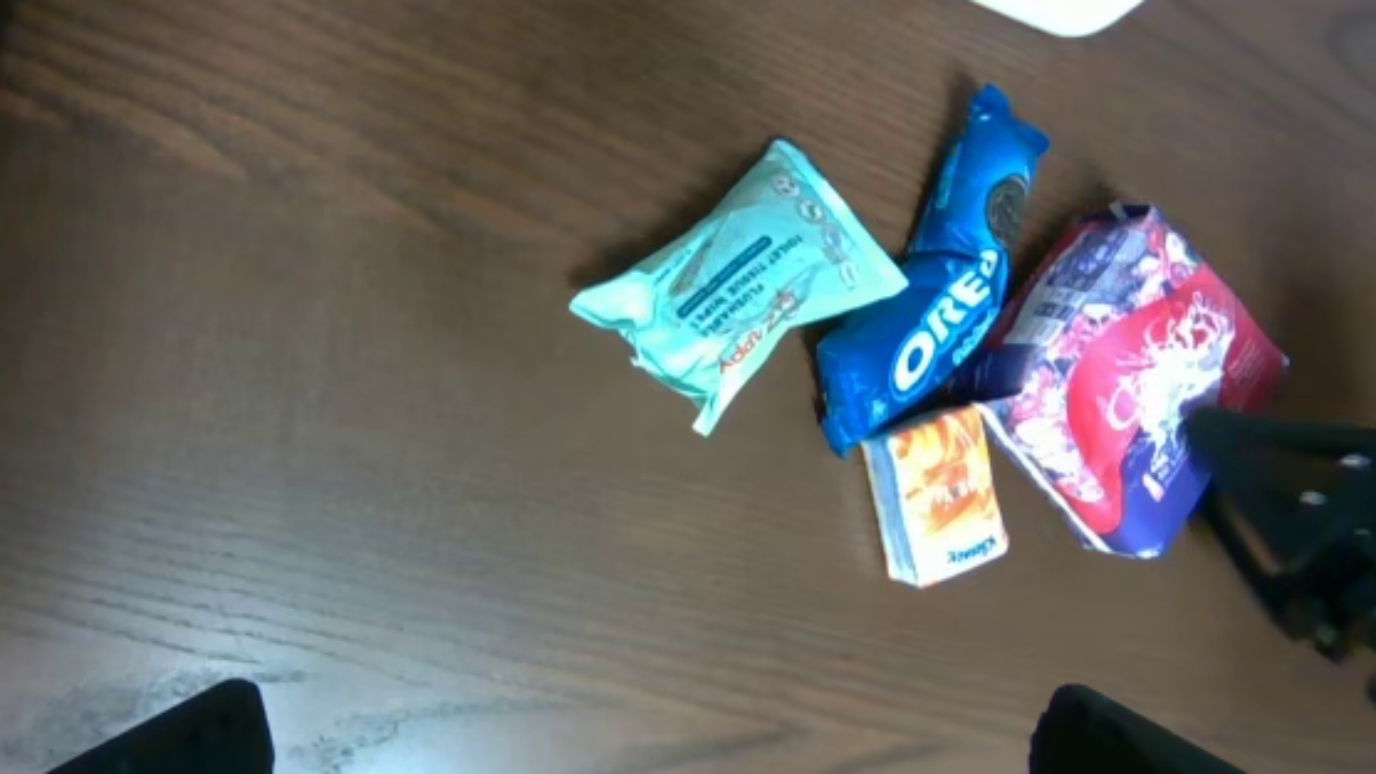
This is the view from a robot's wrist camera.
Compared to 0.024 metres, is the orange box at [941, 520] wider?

Yes.

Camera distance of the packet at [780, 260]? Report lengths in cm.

31.9 centimetres.

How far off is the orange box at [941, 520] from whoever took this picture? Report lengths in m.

0.363 metres.

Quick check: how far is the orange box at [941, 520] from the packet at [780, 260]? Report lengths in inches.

5.5 inches.

